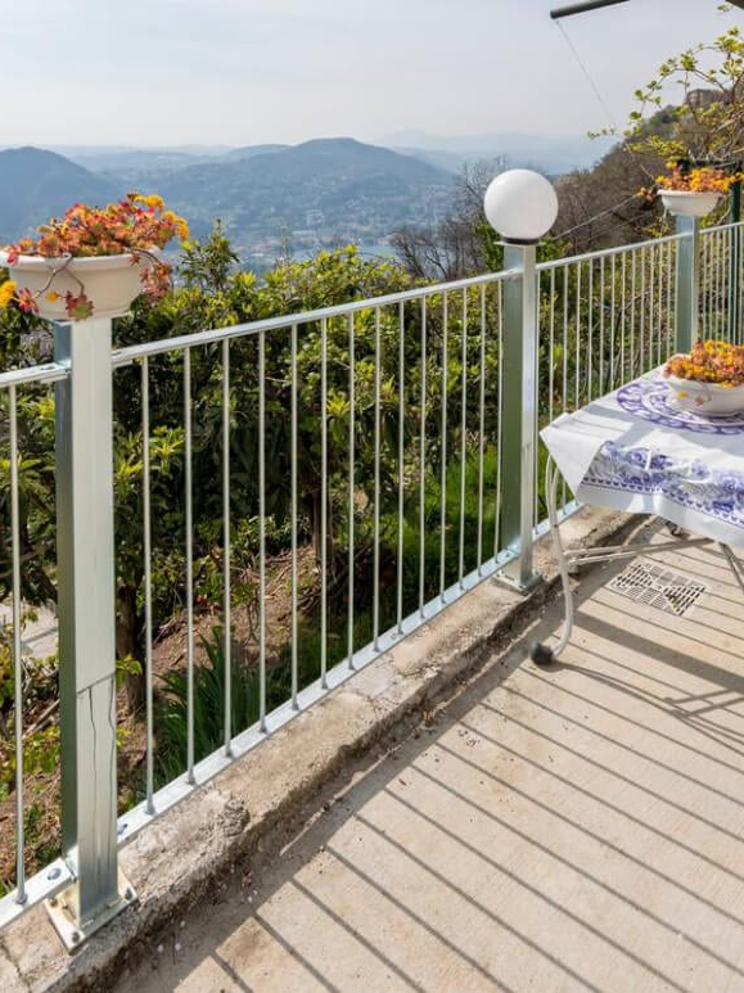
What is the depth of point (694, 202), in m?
4.141
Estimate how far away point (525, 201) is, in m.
2.855
